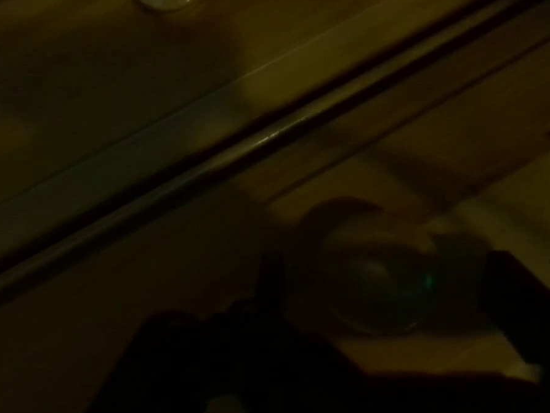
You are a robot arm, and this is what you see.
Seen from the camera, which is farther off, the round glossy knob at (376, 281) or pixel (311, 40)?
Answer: pixel (311, 40)
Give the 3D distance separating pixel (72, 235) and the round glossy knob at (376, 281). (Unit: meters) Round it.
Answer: 0.14
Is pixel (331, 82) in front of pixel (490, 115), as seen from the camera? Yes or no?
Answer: no
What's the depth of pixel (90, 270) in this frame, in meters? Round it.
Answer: 0.21
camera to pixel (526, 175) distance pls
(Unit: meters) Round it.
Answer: 0.18
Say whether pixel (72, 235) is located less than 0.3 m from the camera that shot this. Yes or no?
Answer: yes
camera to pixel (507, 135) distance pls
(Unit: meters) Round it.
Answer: 0.19
